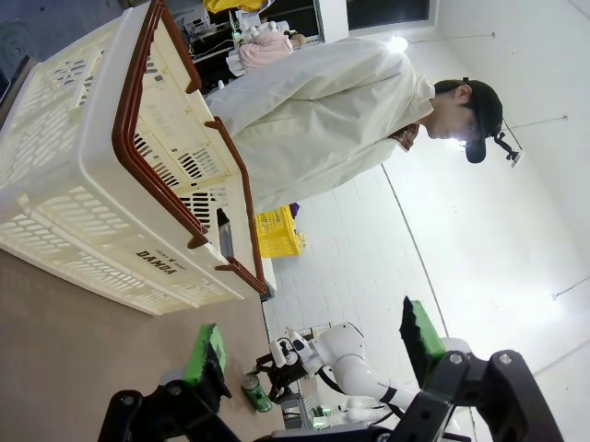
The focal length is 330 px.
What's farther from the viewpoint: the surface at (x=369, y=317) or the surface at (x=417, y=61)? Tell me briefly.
The surface at (x=417, y=61) sits farther back.
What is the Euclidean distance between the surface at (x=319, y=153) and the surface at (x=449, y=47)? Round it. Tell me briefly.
The distance is about 261 inches.
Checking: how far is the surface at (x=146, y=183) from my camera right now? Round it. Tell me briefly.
I'd say 9 inches.
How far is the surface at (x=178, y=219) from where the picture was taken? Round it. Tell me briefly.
The depth is 11 inches.
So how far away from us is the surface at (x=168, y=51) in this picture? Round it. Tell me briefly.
It's roughly 14 inches from the lens.
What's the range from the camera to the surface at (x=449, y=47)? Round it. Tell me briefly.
221 inches, roughly.
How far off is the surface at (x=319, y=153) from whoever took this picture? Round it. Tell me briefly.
The surface at (x=319, y=153) sits about 35 inches away.
